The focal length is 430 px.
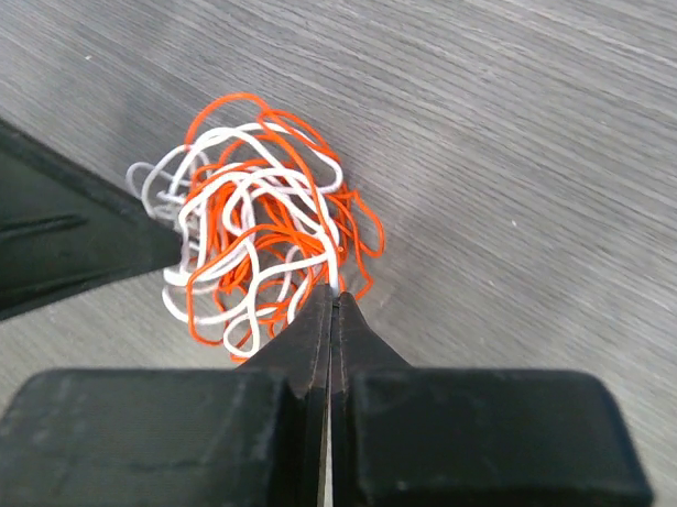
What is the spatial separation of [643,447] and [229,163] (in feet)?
0.679

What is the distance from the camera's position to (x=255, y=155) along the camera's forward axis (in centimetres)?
20.3

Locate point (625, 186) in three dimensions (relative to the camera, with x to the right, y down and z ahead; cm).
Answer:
(10.9, -2.6, 16.2)

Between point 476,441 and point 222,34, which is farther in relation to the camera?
point 222,34

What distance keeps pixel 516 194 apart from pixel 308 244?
87mm

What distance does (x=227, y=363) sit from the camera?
206mm

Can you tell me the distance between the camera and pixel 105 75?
233 millimetres

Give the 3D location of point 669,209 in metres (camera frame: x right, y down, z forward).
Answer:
(0.123, -0.016, 0.158)

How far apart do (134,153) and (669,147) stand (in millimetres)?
241

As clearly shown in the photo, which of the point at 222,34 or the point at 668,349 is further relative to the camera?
the point at 222,34

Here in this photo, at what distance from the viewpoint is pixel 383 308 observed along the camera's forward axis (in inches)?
7.32

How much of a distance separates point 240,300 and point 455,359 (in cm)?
10.0

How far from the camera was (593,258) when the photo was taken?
164mm

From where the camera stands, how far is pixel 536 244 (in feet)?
0.558

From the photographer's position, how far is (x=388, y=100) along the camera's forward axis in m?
0.189

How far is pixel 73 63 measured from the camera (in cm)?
23.9

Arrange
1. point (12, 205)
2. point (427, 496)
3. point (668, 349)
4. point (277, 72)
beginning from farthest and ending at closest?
point (277, 72), point (668, 349), point (12, 205), point (427, 496)

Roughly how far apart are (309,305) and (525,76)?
0.130 m

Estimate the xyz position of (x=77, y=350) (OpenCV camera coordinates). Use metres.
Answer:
(-0.140, 0.052, 0.231)

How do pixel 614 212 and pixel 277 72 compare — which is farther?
pixel 277 72

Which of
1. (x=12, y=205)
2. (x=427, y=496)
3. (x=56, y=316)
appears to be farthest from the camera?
(x=56, y=316)

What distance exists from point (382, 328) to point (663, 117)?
0.444 feet

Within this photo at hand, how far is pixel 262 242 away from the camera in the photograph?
0.192 m
